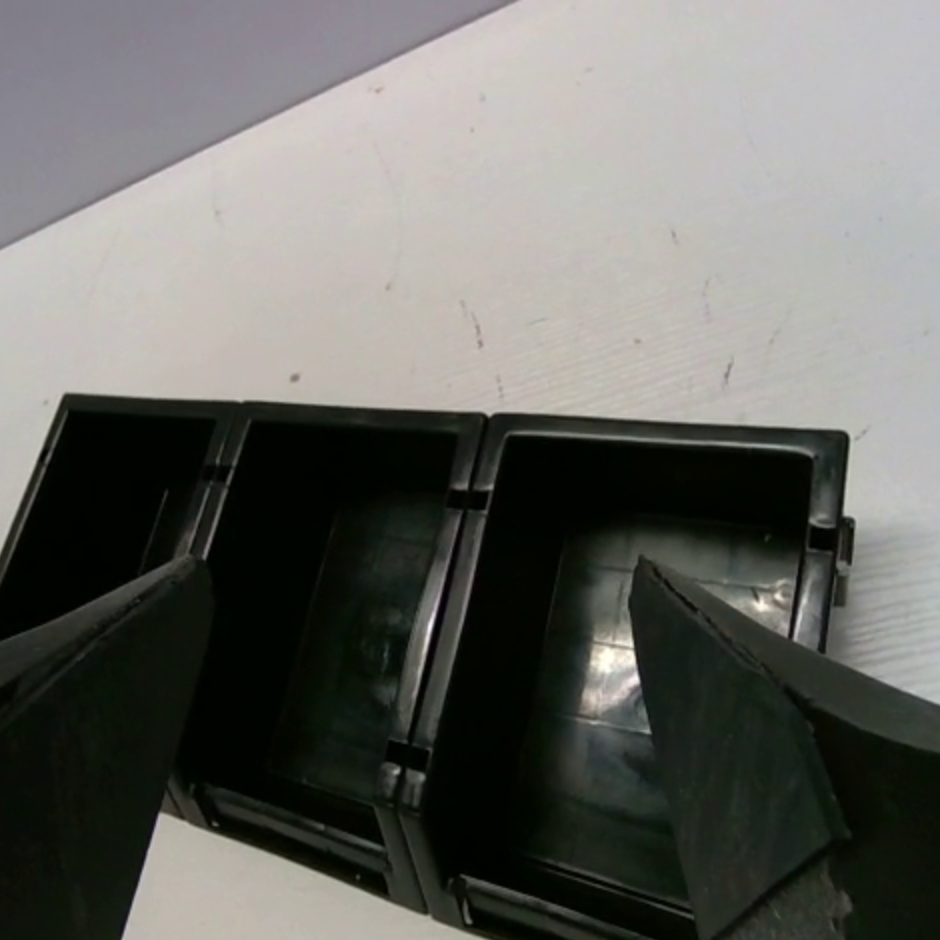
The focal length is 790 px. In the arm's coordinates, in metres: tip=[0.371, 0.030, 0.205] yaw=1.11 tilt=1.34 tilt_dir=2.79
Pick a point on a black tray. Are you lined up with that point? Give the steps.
Black tray: pixel (535, 801)
Going straight down, the gripper lands at: (638, 718)
Gap right in the picture: about -0.043 m
Gap up in the picture: about -0.030 m
Picture right, in the arm's axes = (cos(yaw), sin(yaw)) = (cos(1.11), sin(1.11)) = (0.445, 0.896)
Picture up, in the arm's axes = (-sin(yaw), cos(yaw)) = (-0.896, 0.445)
Move = gap right * picture right + gap up * picture up = -0.043 * (0.445, 0.896) + (-0.030) * (-0.896, 0.445) = (0.008, -0.052) m
Target = tip + move = (0.371, 0.030) + (0.008, -0.052) = (0.379, -0.022) m
Length of the move = sqrt(0.008^2 + (-0.052)^2) = 0.053 m
Lined up (within 0.02 m)? 0.053 >= 0.02, so no
